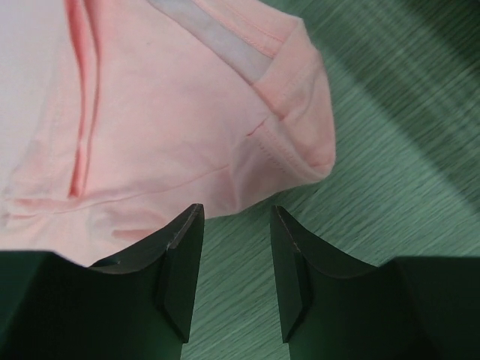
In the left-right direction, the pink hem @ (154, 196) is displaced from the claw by 5cm left.
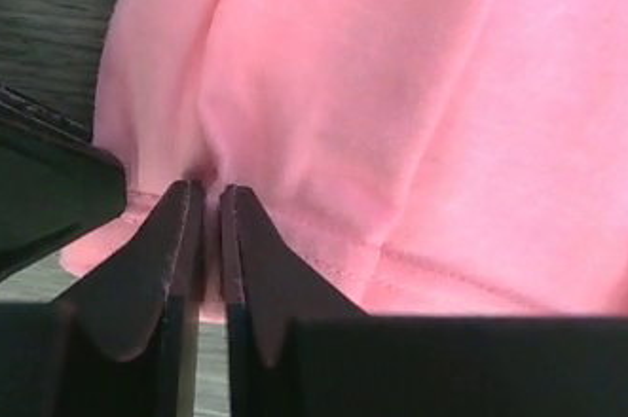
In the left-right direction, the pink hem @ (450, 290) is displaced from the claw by 5cm right.
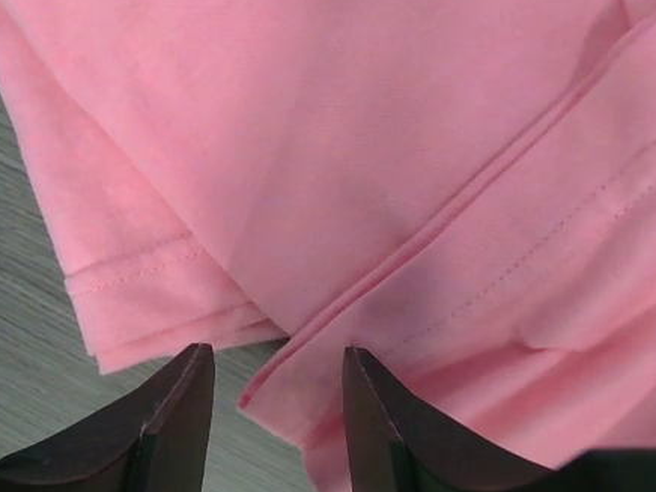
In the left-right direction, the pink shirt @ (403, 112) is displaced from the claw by 3cm right.
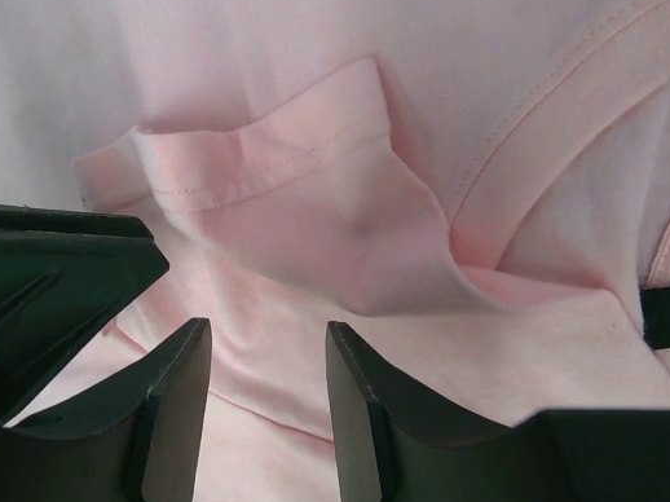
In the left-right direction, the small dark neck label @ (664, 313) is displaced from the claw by 10cm right.
